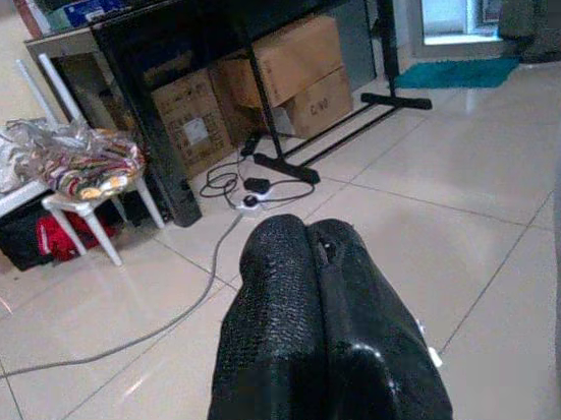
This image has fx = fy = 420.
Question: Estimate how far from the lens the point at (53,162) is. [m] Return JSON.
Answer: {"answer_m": 1.179}

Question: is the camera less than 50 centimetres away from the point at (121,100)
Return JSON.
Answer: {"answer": false}

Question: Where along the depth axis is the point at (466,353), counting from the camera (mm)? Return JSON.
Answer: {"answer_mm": 803}

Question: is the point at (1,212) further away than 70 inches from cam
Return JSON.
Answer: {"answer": false}

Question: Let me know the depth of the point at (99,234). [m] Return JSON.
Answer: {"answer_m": 1.251}

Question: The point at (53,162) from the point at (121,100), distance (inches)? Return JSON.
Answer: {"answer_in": 10.3}

